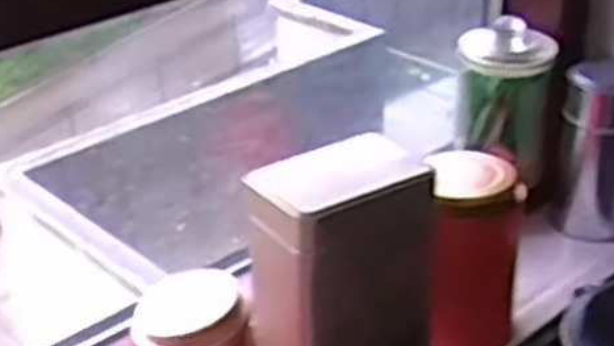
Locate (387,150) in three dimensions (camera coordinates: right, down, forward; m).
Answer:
(0.063, -0.018, 0.789)

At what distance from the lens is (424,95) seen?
1.051 m

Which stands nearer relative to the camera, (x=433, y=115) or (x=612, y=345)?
(x=612, y=345)

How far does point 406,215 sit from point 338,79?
26.7cm

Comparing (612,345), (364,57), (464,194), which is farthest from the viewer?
(364,57)

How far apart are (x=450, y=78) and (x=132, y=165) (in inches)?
13.64

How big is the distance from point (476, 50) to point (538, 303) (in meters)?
0.248

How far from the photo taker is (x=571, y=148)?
1.001m

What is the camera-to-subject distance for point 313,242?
0.703 metres

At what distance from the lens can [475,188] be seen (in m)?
0.832

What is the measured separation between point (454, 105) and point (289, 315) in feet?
1.207

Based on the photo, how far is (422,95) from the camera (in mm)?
1054

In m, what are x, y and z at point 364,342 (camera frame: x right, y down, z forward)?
(0.045, 0.132, 0.779)

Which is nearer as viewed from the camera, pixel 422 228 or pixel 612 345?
pixel 612 345

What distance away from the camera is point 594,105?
0.963 metres

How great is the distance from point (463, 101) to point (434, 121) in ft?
0.166

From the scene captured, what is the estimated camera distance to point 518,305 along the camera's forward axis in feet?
2.993

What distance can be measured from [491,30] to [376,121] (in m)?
0.142

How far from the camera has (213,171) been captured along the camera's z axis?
846mm

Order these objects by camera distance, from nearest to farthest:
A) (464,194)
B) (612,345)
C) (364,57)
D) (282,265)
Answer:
(612,345) → (282,265) → (464,194) → (364,57)

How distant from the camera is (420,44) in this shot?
1.096 m

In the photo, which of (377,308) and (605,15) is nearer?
(377,308)

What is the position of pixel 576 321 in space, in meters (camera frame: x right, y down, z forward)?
(0.169, 0.093, 0.635)
